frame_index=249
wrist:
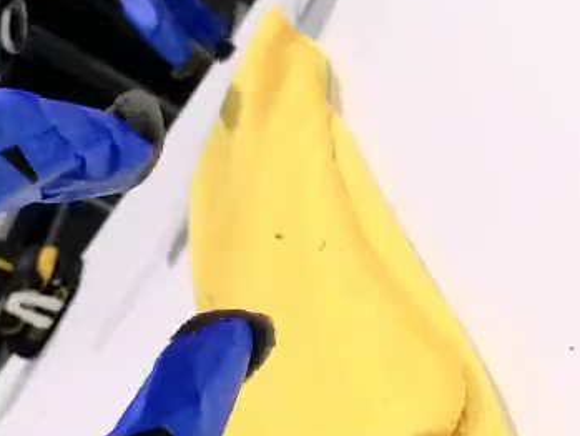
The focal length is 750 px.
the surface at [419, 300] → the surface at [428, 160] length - 71 mm
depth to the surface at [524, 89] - 260 mm
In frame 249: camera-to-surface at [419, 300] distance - 245 mm
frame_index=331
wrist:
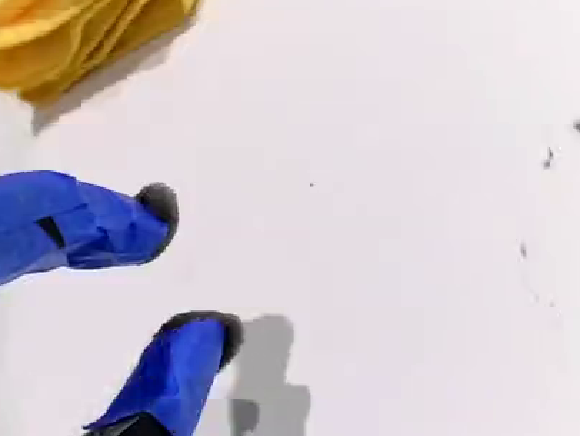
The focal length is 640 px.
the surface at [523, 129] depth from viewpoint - 150 mm
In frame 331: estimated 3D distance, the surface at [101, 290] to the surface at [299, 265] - 85 mm
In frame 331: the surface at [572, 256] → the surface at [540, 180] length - 19 mm
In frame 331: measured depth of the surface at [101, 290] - 223 mm
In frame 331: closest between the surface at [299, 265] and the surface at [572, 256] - the surface at [572, 256]
